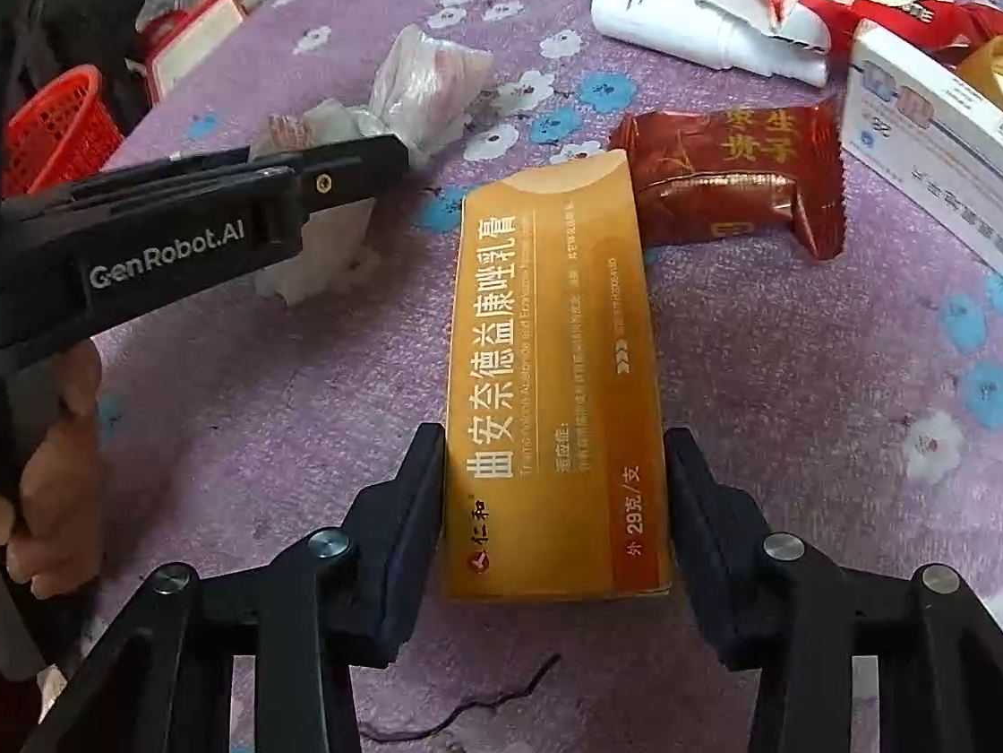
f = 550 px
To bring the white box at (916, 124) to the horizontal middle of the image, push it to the left.
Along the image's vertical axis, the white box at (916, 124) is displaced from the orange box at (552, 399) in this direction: up.
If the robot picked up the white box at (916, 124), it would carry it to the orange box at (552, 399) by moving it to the left in the frame.
